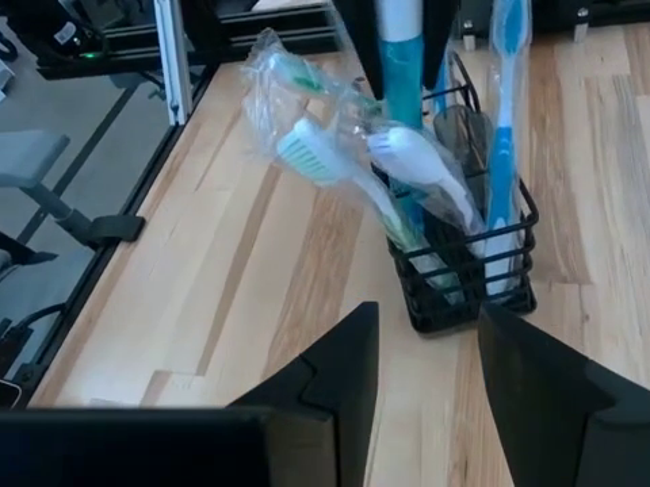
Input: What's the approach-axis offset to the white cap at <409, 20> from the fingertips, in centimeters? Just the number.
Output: 10.1
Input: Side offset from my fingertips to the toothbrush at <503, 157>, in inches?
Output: right by 1.8
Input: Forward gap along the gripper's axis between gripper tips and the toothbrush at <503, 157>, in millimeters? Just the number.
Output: 121
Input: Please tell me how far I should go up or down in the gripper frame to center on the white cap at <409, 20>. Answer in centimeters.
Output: up by 7.8
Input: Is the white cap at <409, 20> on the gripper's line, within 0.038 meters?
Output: No
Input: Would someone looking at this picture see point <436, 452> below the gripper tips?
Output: Yes
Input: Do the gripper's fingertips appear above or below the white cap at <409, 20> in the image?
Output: Below
